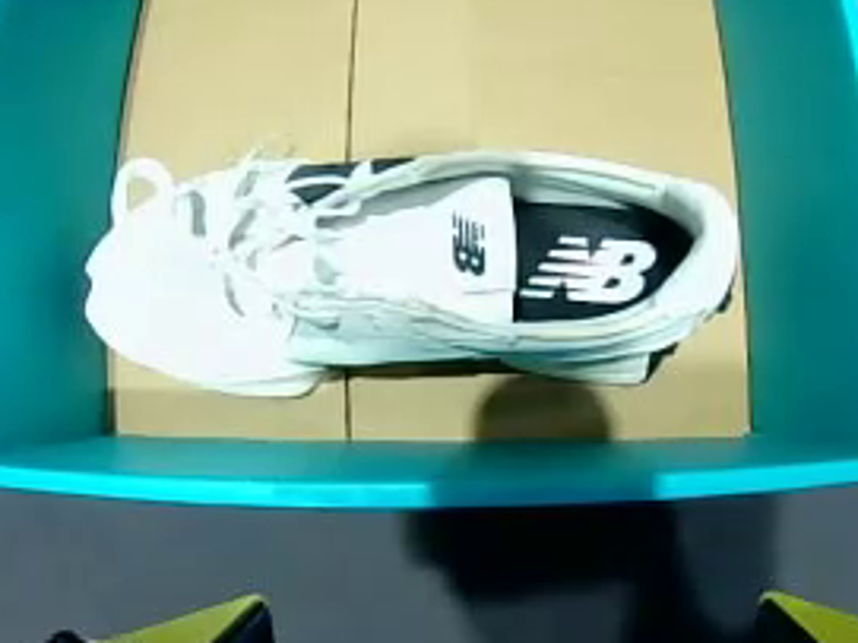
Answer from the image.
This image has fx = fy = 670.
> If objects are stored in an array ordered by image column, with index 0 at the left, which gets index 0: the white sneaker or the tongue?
the white sneaker
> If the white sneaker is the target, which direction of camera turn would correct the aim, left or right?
left
